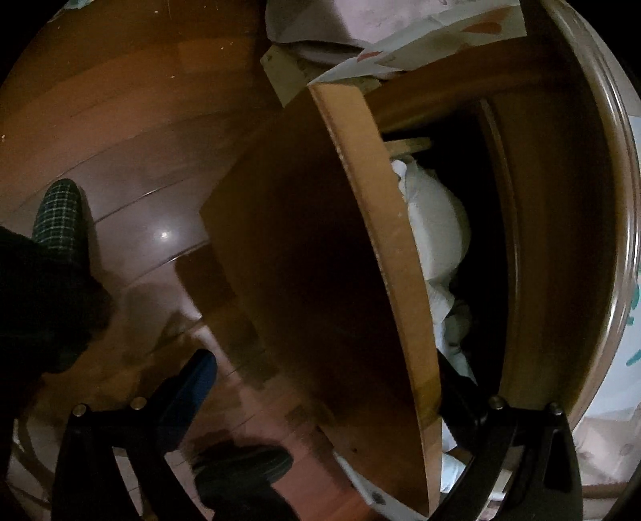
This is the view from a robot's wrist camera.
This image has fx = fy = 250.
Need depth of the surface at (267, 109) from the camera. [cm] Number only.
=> 39.4
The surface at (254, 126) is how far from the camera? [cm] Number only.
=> 38.0
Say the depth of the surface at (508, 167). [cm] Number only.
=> 11.6
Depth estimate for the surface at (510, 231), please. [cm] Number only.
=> 14.0
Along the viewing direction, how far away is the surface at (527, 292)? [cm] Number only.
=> 14.1
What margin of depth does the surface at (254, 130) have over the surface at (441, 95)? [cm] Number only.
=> 27.6
